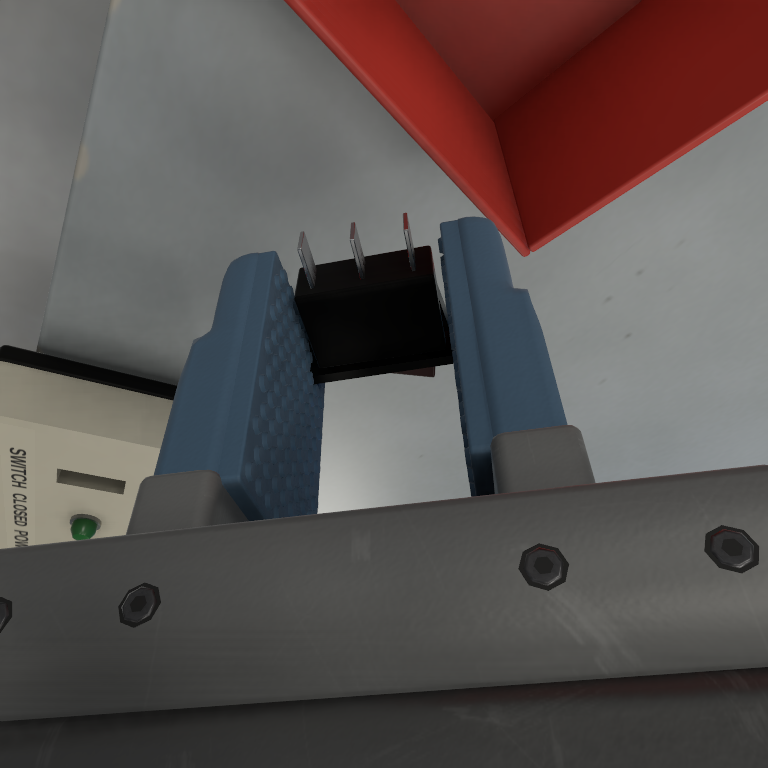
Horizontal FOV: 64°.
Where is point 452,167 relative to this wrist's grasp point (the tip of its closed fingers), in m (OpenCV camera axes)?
(0.017, -0.032, 0.006)

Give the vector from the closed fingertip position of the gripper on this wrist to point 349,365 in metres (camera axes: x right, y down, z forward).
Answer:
(-0.006, 0.012, 0.000)

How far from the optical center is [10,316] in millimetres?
1272

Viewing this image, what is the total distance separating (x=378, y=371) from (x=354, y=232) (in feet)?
0.098

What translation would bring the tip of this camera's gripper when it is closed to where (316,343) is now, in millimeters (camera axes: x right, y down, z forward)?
(-12, 8, -4)

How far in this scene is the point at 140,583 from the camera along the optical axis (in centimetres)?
6.8

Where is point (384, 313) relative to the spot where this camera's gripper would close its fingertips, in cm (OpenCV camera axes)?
(0.2, 0.2, -0.9)

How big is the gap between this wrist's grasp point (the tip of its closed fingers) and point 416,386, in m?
0.173

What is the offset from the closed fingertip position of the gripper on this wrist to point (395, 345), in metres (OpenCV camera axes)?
(0.004, 0.008, -0.004)

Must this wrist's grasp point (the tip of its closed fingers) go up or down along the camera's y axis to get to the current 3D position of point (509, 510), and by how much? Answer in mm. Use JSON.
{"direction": "down", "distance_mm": 30}

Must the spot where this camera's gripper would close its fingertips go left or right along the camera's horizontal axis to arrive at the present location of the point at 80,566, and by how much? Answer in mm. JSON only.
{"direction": "left", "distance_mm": 33}

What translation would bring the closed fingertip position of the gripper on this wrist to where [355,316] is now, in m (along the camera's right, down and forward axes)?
(-0.004, 0.003, -0.009)

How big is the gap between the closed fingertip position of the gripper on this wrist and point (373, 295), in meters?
0.012

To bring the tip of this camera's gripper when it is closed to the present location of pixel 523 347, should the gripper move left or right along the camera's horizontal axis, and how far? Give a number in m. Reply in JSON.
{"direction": "right", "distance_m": 0.022}

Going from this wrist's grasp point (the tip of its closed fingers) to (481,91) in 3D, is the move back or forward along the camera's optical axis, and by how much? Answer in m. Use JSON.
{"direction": "forward", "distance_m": 0.060}

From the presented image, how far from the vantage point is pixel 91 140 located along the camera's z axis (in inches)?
8.01

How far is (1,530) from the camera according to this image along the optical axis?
1.063 feet

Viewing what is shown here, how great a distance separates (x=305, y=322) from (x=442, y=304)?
0.028 m

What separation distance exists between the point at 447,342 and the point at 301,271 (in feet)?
0.110

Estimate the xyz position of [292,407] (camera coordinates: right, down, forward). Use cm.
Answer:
(-1.7, 0.4, 11.5)
